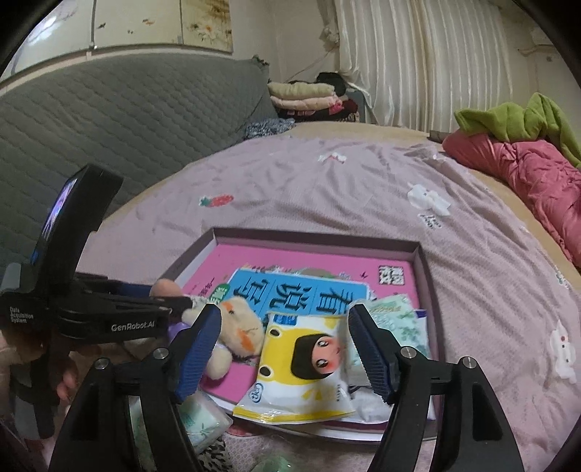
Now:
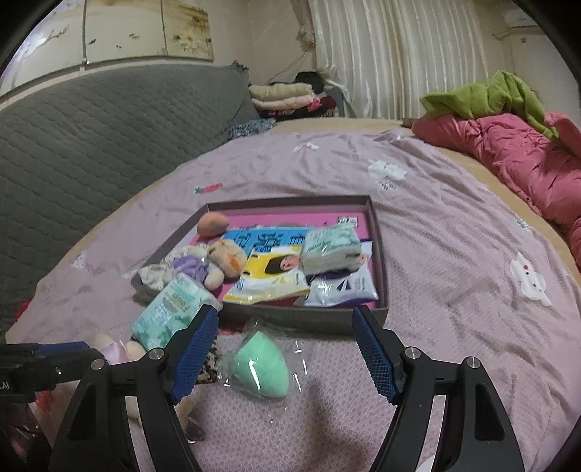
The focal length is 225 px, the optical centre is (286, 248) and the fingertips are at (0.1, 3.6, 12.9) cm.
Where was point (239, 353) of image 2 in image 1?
out of view
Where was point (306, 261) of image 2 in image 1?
[350, 365]
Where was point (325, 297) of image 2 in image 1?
[370, 413]
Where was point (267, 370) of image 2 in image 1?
out of view
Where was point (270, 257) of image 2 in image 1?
[296, 336]
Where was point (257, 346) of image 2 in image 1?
out of view
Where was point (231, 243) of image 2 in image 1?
[242, 309]
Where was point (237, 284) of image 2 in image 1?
[253, 391]
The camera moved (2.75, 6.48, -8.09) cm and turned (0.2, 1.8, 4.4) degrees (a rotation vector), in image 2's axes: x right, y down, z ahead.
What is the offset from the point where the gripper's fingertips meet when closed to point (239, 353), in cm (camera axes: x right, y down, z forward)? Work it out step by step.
Same point in image 1: out of view, so can't triangulate
Depth ≈ 14.2 cm
Right of the camera ≈ -3.3 cm
Down from the camera ≈ 7.3 cm
From the fingertips = (right, down, depth) - fingertips = (-3.3, 7.3, 14.2) - (0.1, 3.6, 12.9) = (-3.4, 3.7, 1.3) cm
Between the fingers? no
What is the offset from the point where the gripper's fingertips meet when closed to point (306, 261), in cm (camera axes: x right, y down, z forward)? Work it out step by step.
Same point in image 1: (350, 365)
Lens distortion: too large to triangulate
Depth ≈ 20.5 cm
Right of the camera = (x - centre x) * depth / focal length = (306 - 286) * 20.5 / 225 = 1.8 cm
Down from the camera = (y - centre y) * depth / focal length = (261 - 248) * 20.5 / 225 = 1.2 cm
From the fingertips = (right, down, depth) - fingertips = (1.8, 1.2, 20.5) - (0.1, 3.6, 12.9) = (1.7, -2.4, 7.6) cm
Between the fingers? no
